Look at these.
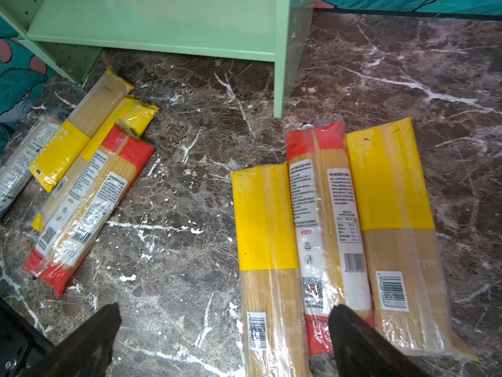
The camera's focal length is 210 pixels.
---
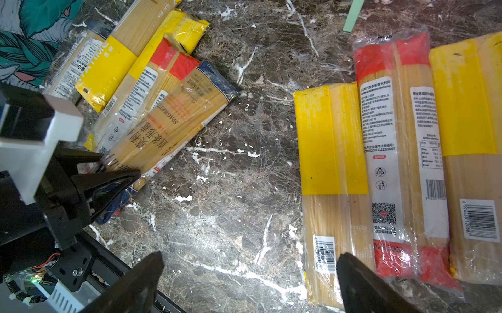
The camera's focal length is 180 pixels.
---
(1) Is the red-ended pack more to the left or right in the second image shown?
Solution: right
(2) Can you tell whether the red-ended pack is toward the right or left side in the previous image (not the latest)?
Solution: left
